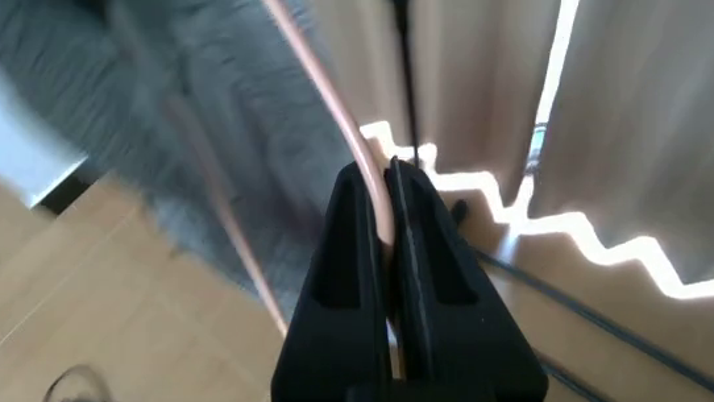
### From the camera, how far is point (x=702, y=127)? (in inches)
26.8 in

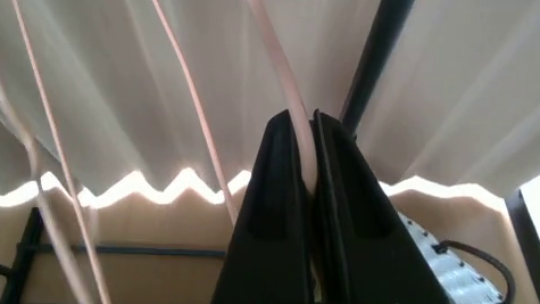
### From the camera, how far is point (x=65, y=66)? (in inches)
25.8 in

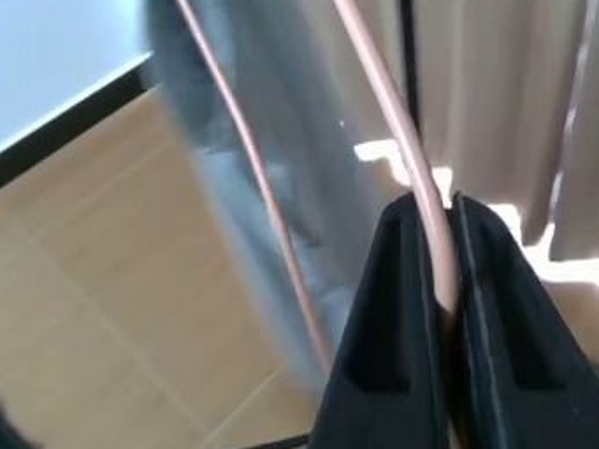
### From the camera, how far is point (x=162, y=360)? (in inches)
52.3 in

